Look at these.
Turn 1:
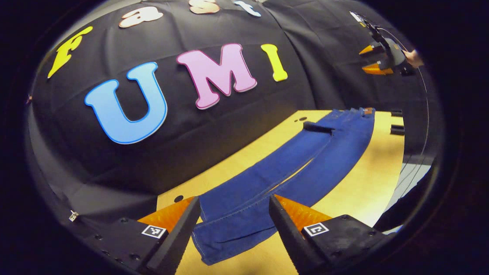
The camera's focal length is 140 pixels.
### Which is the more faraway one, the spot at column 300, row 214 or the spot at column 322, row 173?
The spot at column 322, row 173

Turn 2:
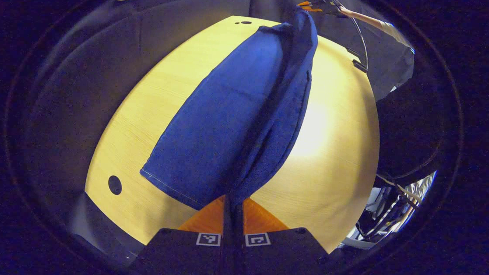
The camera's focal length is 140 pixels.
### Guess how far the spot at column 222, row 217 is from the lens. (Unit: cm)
9.4 cm

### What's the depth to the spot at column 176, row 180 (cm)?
23.1 cm

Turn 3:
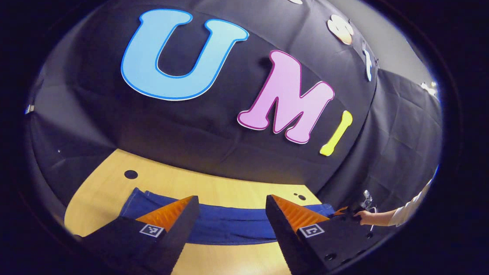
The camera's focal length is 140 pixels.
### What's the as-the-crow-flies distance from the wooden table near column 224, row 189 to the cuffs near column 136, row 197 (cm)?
32.9 cm

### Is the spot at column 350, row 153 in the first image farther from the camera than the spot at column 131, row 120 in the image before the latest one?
Yes

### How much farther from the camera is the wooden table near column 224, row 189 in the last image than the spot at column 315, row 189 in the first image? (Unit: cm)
17.1 cm

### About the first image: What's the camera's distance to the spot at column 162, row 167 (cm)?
52.8 cm

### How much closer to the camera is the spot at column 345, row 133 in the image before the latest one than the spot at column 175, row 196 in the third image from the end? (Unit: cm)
23.4 cm

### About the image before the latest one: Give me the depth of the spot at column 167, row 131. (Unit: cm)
25.7 cm

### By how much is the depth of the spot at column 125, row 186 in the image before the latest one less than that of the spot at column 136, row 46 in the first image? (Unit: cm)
9.5 cm

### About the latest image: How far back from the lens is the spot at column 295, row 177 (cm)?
67.2 cm

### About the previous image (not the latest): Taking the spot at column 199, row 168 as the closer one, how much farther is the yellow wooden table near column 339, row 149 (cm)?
4.1 cm

